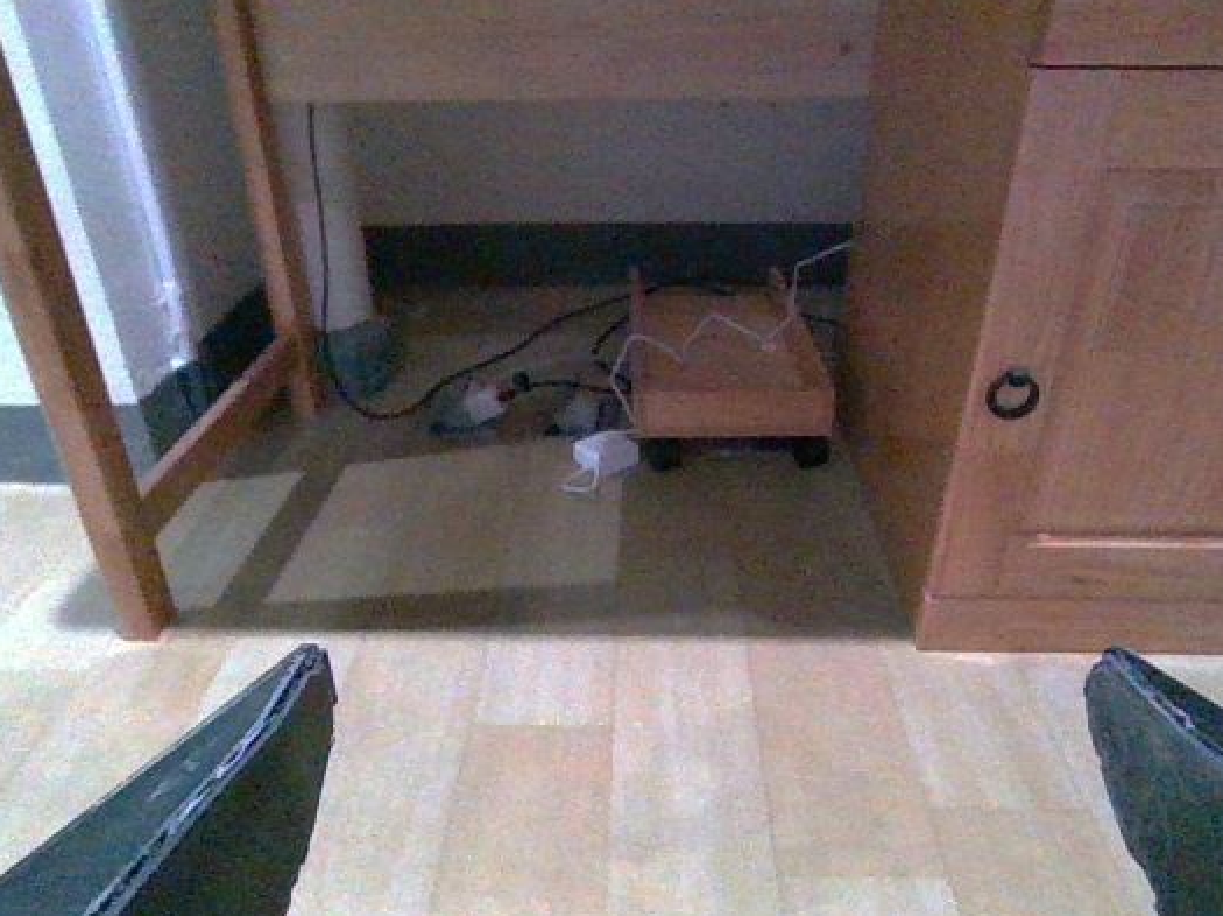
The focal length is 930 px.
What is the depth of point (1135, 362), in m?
0.753
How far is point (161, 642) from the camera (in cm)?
90.8
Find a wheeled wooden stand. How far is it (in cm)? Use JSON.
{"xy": [737, 388], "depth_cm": 119.1}
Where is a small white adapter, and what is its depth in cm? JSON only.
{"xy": [604, 453], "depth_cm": 118.0}
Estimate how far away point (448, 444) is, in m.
1.236
